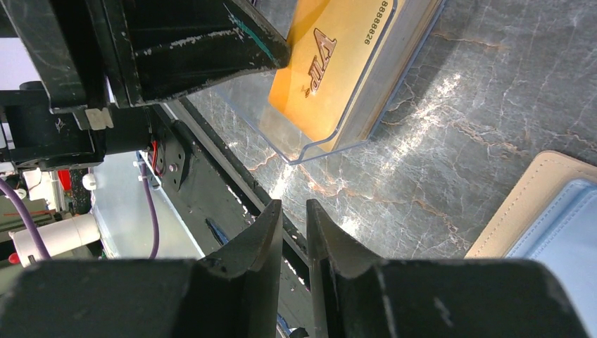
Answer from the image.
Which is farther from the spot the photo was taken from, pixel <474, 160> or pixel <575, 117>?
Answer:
Pixel <474, 160>
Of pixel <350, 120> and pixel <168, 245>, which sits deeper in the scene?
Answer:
Pixel <168, 245>
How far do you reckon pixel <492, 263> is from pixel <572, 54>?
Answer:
12.9 centimetres
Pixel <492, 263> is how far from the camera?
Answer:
3.4 centimetres
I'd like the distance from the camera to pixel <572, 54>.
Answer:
11.6 centimetres
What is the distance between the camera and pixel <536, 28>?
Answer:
12.1 centimetres
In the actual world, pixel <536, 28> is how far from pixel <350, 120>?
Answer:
8.2 centimetres
